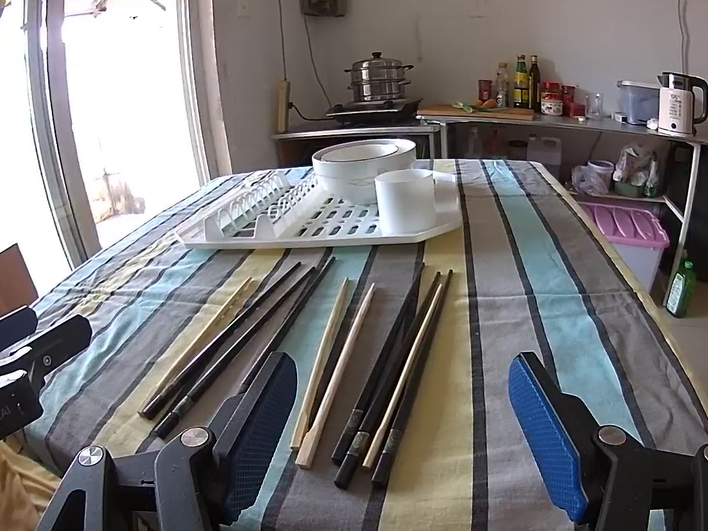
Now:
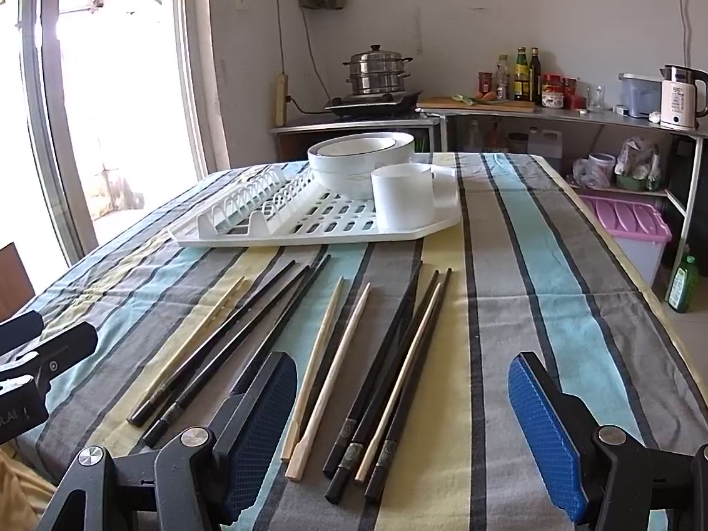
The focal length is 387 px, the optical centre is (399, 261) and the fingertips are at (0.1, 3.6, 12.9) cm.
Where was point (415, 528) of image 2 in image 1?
[420, 510]
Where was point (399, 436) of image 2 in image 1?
[404, 426]
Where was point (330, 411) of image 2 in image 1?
[338, 402]
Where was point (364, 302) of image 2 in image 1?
[368, 301]
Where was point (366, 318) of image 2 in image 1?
[370, 316]
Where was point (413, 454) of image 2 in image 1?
[417, 443]
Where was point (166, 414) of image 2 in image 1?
[177, 407]
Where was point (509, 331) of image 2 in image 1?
[508, 328]
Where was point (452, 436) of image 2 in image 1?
[454, 426]
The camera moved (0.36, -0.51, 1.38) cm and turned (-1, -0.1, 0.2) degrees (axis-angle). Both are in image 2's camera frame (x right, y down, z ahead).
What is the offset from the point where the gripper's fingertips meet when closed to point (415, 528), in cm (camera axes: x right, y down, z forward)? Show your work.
Match in image 1: (420, 510)
Lens distortion: too large to triangulate
Depth by eye ≈ 15.0 cm
Right of the camera ≈ 0.8 cm
Down from the camera ≈ 12.6 cm
From the fingertips = (right, down, depth) - fingertips = (0.8, 12.6, 15.0) - (0.1, 3.6, 12.9) = (0.7, 9.0, 2.1) cm
Would the fingertips close on that exact spot? no
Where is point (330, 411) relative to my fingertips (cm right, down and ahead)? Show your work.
Match in image 1: (338, 402)
Lens distortion: too large to triangulate
Depth by eye ≈ 22.2 cm
Right of the camera ≈ -4.2 cm
Down from the camera ≈ 9.2 cm
From the fingertips = (right, down, depth) - fingertips = (-4.2, 9.2, 22.2) - (0.1, 3.6, 12.9) = (-4.3, 5.6, 9.3) cm
Would the fingertips close on that exact spot? no
